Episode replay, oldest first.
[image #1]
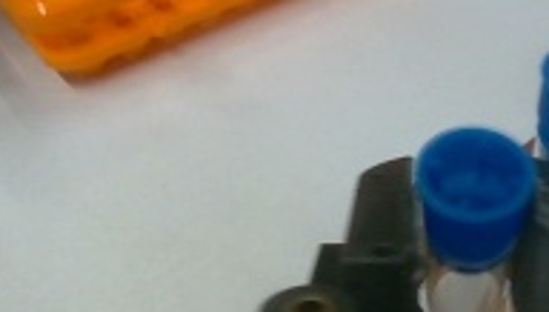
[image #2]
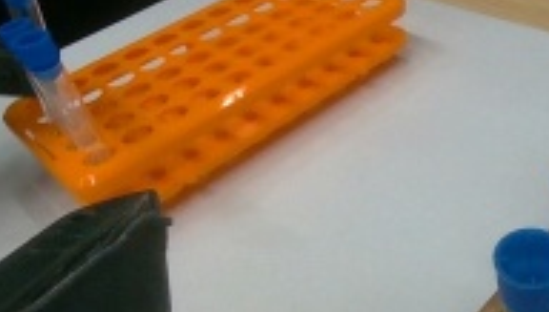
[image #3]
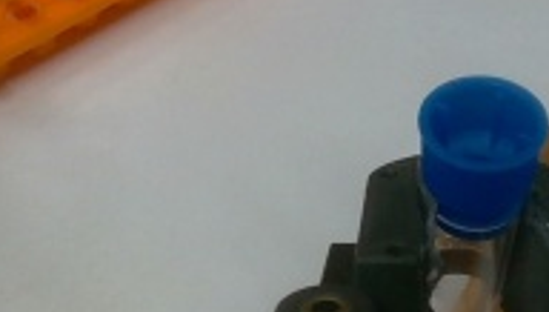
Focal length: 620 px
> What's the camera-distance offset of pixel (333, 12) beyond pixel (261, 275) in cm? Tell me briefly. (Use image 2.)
Estimated 10.7 centimetres.
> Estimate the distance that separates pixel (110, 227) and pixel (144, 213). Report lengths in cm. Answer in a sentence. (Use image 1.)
I'd say 1.4 centimetres.
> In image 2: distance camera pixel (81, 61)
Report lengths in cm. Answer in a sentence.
That's 57.3 centimetres.
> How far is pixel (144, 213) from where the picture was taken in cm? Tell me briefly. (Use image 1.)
26.4 centimetres.
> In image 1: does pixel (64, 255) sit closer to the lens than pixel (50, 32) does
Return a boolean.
True
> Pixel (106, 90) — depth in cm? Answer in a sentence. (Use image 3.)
The camera is 29.2 centimetres from pixel (106, 90).
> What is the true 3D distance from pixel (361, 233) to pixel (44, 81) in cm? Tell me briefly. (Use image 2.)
approx 16.7 centimetres
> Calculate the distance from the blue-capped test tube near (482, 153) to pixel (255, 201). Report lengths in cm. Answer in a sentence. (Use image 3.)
That's roughly 17.0 centimetres.
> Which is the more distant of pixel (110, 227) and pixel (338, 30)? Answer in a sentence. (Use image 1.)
Pixel (338, 30) is the more distant one.
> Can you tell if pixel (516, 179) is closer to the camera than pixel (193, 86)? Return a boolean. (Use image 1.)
True
